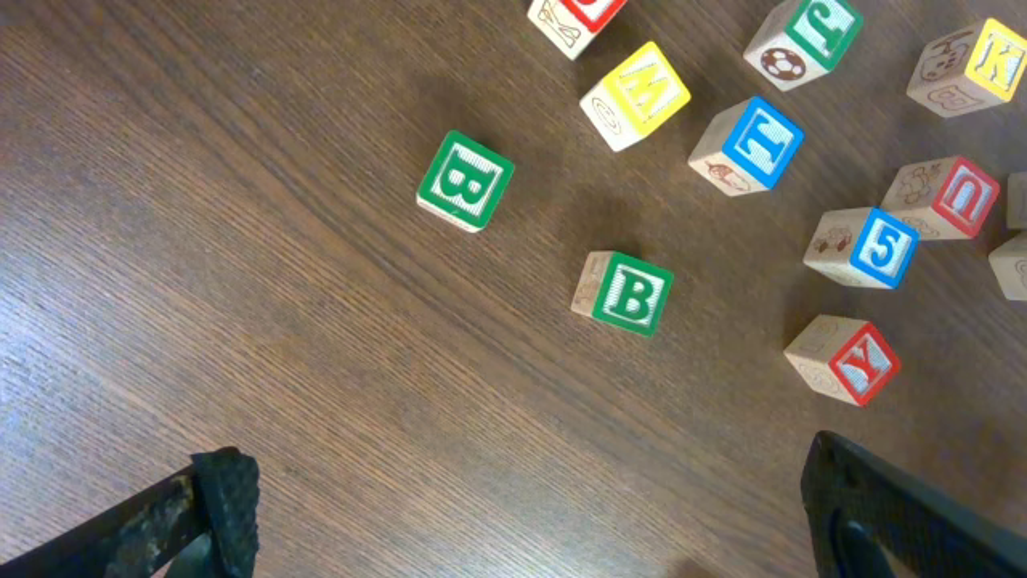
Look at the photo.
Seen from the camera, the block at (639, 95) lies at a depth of 0.216 metres.
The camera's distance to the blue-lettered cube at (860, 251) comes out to 0.238 metres.
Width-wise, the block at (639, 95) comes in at 0.028 metres.
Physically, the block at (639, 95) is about 0.040 metres in length.
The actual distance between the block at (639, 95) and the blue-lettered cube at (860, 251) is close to 0.127 metres.
